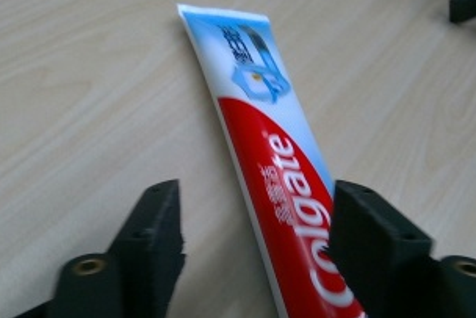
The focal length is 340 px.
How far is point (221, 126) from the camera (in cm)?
17.8
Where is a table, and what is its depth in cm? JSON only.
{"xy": [11, 90], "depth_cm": 16.3}
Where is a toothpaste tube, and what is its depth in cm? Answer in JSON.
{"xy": [277, 207], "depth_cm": 14.0}
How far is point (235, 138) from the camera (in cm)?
15.9
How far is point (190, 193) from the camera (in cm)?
15.8
